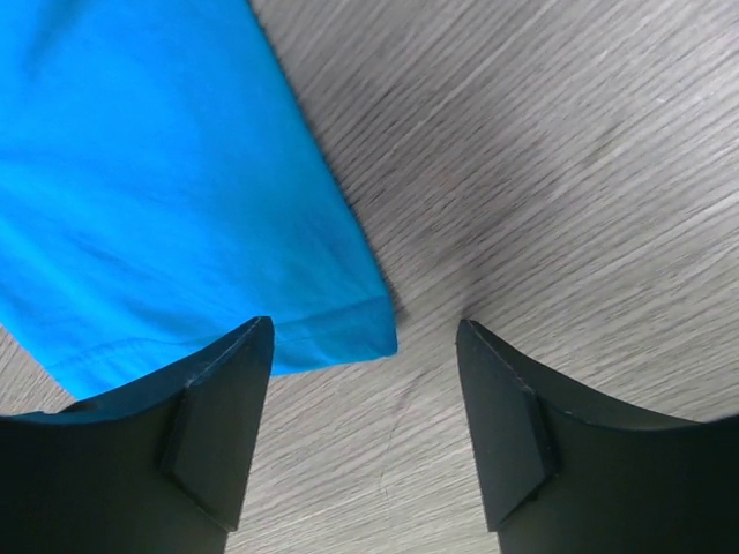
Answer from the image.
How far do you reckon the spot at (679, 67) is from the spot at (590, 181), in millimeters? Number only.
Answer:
32
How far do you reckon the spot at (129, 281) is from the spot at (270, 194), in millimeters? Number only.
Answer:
73
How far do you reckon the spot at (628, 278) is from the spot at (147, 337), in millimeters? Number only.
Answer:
177
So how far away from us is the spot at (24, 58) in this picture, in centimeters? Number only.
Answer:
14.2
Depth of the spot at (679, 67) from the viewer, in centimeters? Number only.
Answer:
10.7
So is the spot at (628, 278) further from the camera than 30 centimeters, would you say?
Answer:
no
